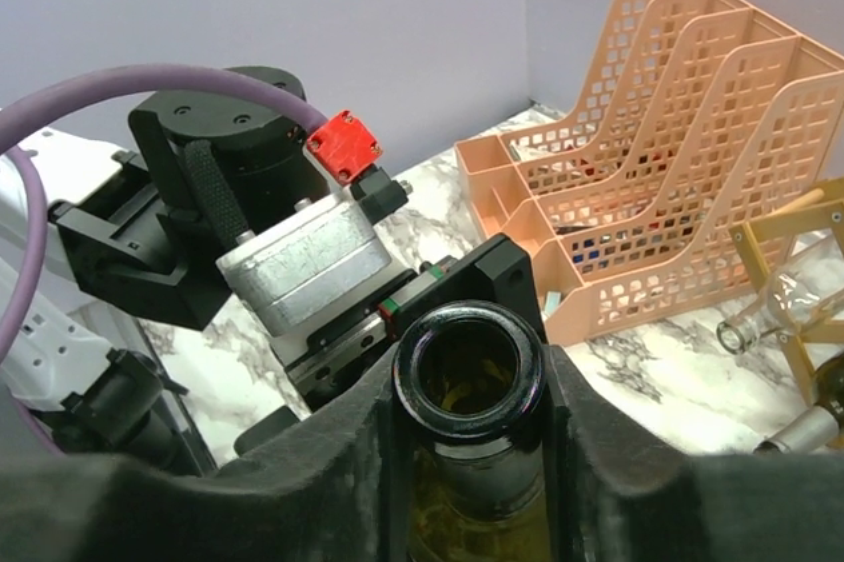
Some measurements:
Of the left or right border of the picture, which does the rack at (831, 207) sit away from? Left
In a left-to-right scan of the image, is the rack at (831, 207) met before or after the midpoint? After
